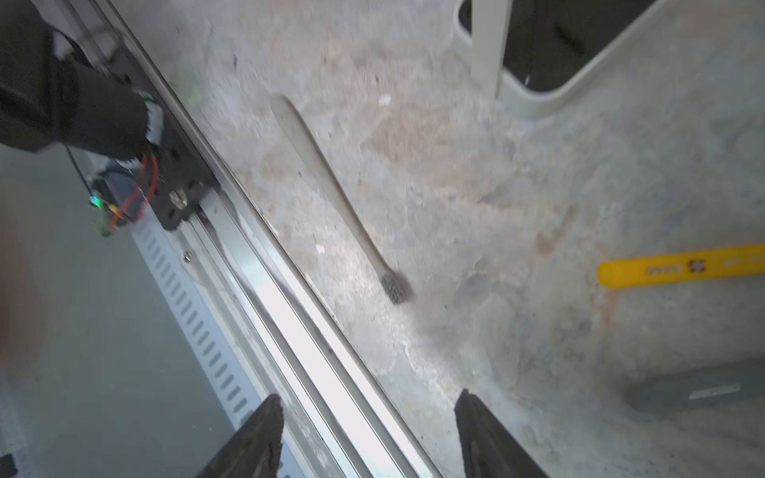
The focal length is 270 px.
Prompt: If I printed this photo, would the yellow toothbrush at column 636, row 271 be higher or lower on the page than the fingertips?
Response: higher

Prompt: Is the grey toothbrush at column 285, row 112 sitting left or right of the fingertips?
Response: left

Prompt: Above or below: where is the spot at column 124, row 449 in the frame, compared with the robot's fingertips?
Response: below

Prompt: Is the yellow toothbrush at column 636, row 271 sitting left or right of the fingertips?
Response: right

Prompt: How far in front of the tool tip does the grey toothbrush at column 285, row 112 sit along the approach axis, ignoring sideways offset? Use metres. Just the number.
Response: 0.192

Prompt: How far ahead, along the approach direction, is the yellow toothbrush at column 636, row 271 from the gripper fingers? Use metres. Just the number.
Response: 0.055

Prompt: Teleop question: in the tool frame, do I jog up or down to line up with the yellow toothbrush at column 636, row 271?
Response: up

